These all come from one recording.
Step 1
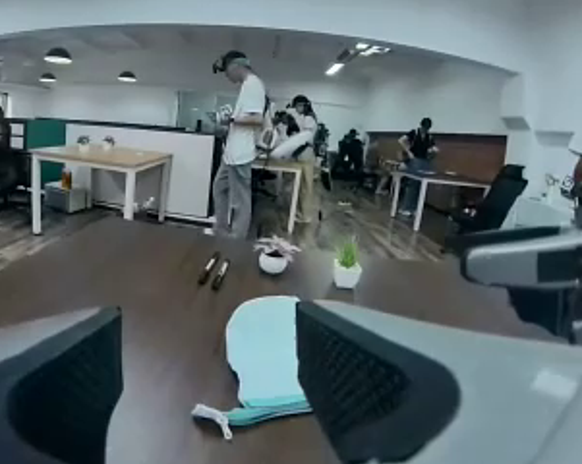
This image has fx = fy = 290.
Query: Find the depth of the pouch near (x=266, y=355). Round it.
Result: 41 centimeters
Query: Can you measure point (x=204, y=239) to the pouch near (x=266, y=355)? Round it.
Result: 47 centimeters
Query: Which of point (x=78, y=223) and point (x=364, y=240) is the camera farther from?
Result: Point (x=364, y=240)
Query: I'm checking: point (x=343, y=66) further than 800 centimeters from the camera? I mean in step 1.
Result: No
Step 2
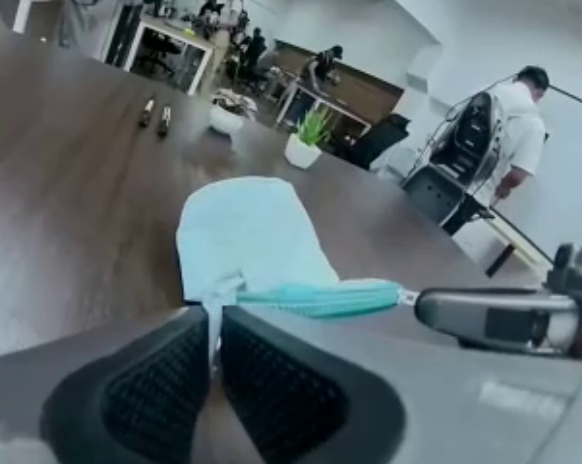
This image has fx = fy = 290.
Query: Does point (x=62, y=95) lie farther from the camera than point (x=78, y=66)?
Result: No
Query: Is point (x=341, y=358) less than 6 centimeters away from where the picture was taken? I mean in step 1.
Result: No
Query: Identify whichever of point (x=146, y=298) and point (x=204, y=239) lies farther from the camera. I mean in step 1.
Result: Point (x=204, y=239)
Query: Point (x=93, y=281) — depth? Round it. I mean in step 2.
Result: 16 centimeters
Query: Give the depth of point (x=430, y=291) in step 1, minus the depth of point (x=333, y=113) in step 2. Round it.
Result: -344 centimeters
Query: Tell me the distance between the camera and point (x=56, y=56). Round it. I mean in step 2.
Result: 37 centimeters
